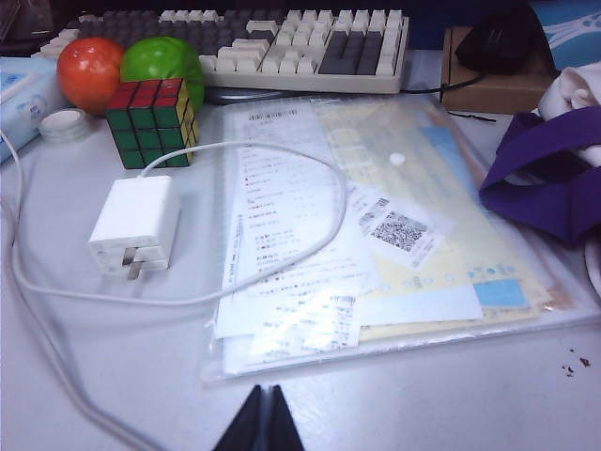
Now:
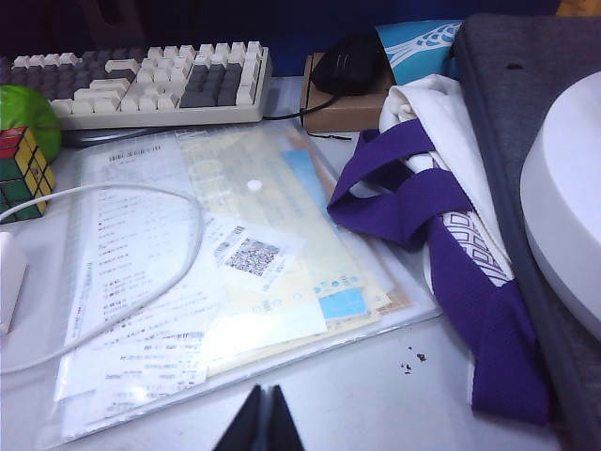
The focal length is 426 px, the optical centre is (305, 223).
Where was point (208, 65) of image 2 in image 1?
[347, 31]
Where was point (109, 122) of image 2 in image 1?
[249, 82]
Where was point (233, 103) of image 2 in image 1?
[373, 73]
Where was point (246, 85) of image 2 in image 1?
[388, 55]
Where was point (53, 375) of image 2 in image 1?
[212, 314]
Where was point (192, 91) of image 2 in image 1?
[332, 57]
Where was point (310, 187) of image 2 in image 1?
[455, 167]
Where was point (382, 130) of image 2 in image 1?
[550, 115]
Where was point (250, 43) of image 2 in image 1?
[391, 12]
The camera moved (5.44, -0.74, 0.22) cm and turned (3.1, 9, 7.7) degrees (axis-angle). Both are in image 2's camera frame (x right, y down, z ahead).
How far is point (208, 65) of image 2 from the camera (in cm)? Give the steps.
Same point in image 1: (347, 31)
Lens distortion: small
Without the rotation = (347, 31) rotated by (-3.1, -9, -7.7) degrees = (256, 58)
Disparity in x = 256 - 208 = 48 px
Pixels from centre = 256 - 305 = -49 px
Depth = (focal length × move right - pixels from centre × move ahead) / disparity = (426 × 5.44 - (-49) × 0.22) / 48 = (2317.44 - (-10.78)) / 48 = 2328.22 / 48 = 48.5 cm
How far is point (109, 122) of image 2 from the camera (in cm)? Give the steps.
Same point in image 1: (249, 82)
Lens distortion: small
Without the rotation = (249, 82) rotated by (-3.1, -9, -7.7) degrees = (163, 116)
Disparity in x = 163 - 109 = 54 px
Pixels from centre = 163 - 305 = -142 px
Depth = (focal length × move right - pixels from centre × move ahead) / disparity = (426 × 5.44 - (-142) × 0.22) / 54 = (2317.44 - (-31.24)) / 54 = 2348.68 / 54 = 43.5 cm
